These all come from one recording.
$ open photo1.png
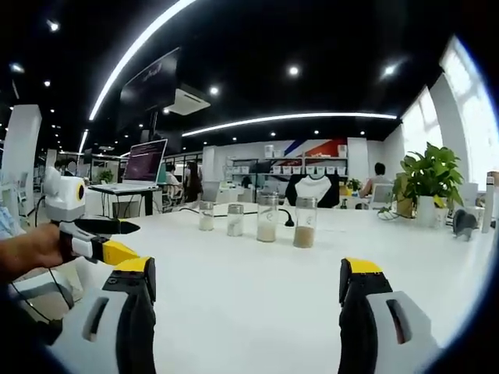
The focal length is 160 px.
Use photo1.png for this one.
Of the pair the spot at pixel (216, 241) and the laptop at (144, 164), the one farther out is the laptop at (144, 164).
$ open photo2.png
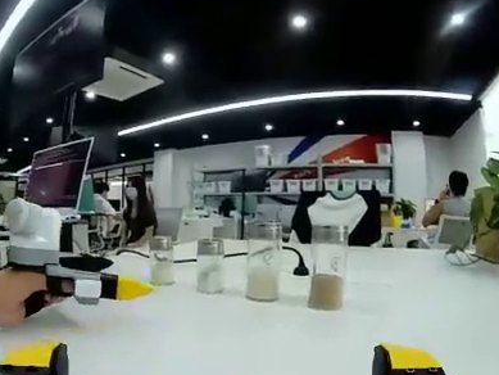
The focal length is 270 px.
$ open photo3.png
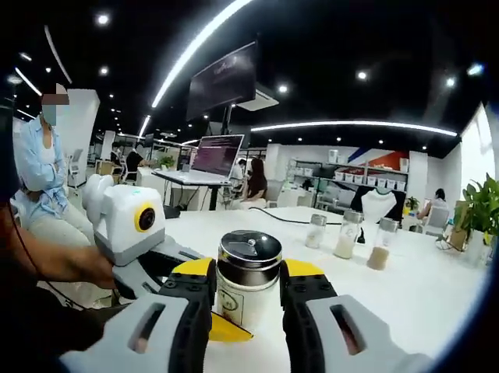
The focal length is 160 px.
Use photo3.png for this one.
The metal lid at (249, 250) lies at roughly 10 centimetres from the camera.
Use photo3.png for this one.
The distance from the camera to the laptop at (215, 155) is 85 centimetres.
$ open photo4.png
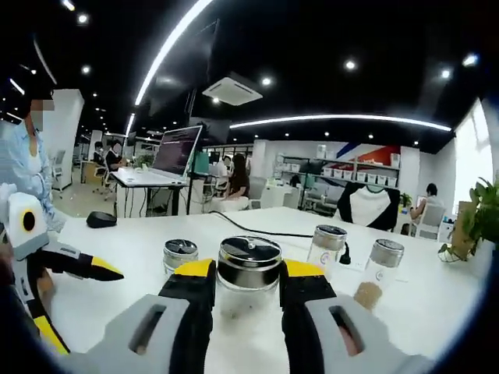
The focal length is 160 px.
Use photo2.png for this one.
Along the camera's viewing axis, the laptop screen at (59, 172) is 70 centimetres out.
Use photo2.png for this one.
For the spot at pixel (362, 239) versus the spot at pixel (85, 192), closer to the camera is the spot at pixel (362, 239).
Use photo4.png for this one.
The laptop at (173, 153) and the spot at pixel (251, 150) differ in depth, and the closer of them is the laptop at (173, 153).
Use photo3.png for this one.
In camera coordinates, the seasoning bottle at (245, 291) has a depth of 9 centimetres.
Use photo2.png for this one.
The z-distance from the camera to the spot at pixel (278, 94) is 420 centimetres.
